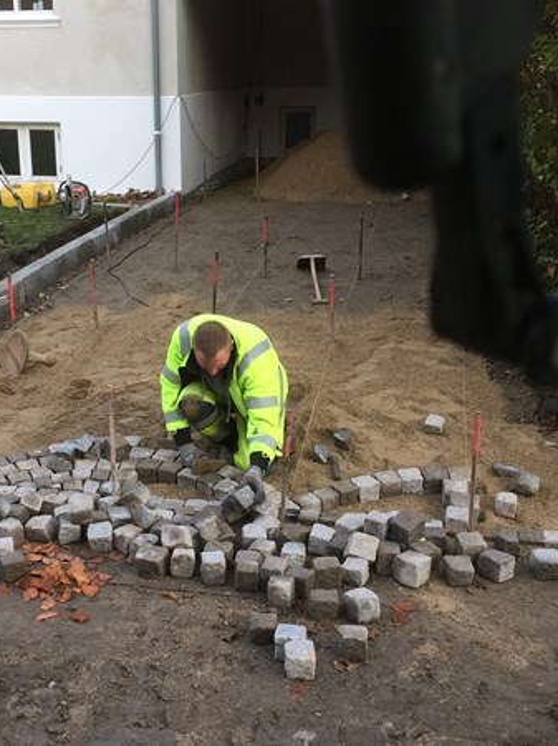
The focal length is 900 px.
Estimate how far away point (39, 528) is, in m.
5.070
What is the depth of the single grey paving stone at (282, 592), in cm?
447.7
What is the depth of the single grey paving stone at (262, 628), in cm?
422.3
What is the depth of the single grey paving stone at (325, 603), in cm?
439.5
